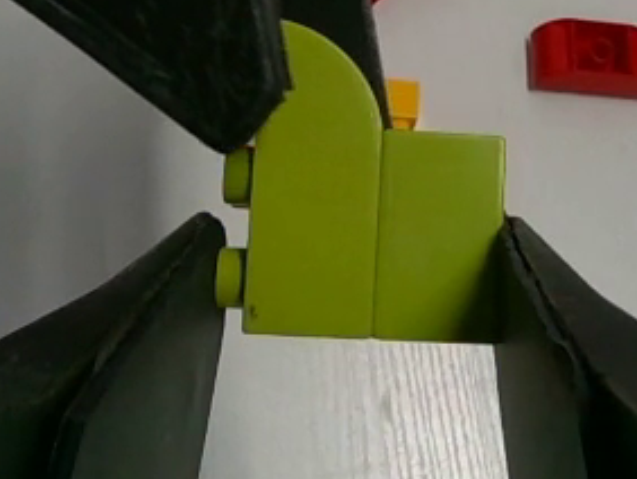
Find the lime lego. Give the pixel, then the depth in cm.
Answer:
(371, 222), 13.2 cm

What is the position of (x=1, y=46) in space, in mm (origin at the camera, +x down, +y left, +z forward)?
(-94, 152, 431)

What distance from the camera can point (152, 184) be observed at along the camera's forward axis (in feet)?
1.354

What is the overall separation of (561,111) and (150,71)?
1.159 feet

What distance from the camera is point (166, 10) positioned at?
0.384 ft

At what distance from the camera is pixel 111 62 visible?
11.8 centimetres

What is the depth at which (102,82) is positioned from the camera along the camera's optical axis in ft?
1.403

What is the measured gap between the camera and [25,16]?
437mm

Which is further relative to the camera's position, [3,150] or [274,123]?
[3,150]

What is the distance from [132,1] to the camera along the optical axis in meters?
0.118

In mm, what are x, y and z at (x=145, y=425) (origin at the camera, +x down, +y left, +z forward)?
(20, 19, 102)

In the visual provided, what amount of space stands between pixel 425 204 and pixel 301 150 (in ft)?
0.067

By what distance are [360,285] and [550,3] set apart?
0.371 meters

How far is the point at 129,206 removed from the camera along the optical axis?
0.409 metres

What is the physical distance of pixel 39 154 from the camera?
415mm

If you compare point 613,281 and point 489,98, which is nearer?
point 613,281

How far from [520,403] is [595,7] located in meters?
0.393

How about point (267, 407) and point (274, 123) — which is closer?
point (274, 123)
